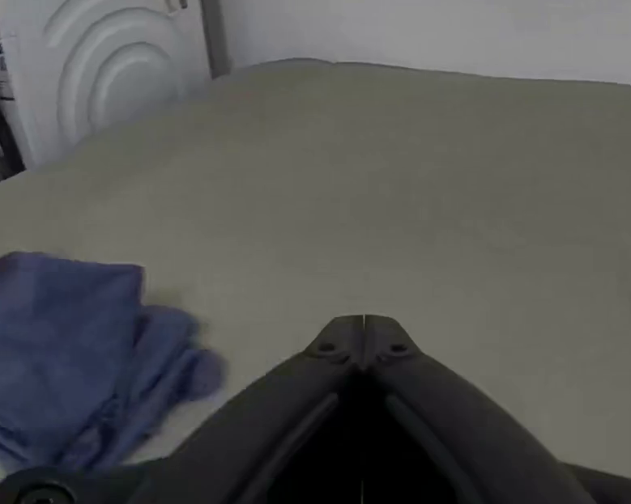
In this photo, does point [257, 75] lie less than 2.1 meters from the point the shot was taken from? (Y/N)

Y

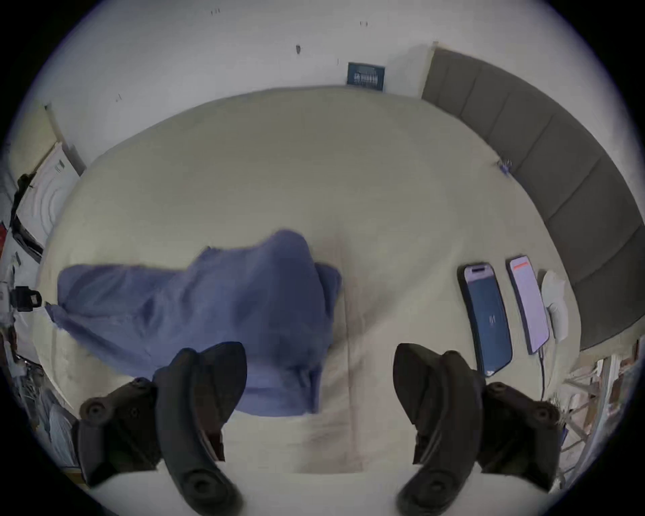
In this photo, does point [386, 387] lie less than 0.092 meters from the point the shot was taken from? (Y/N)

N

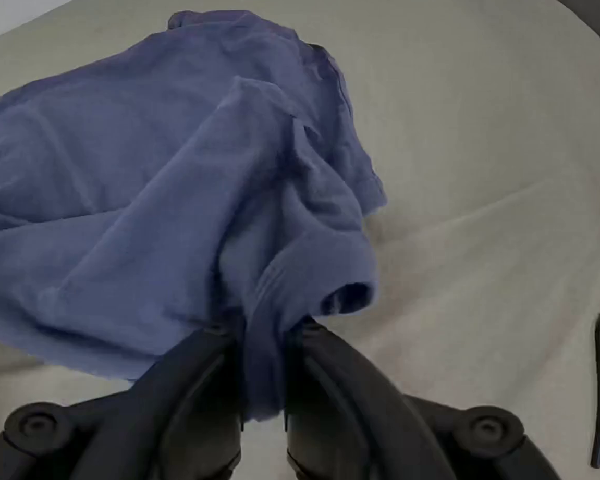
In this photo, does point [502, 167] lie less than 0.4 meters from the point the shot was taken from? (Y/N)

Y

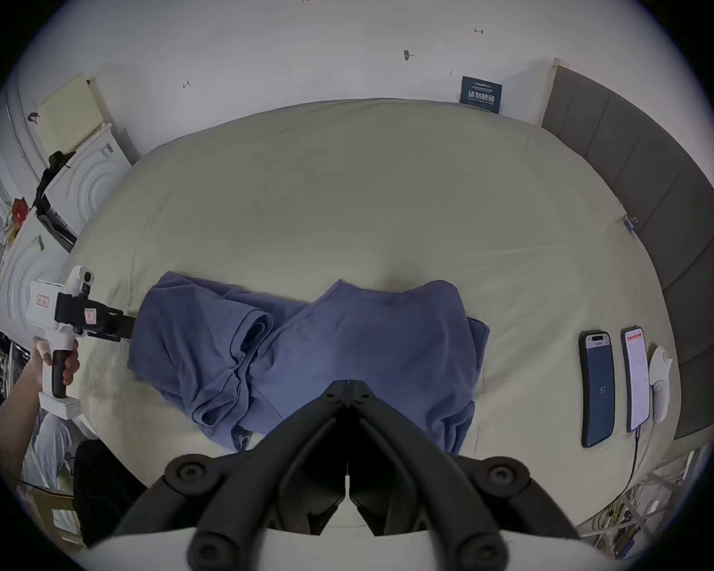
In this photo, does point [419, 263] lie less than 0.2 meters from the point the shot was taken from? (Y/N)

N

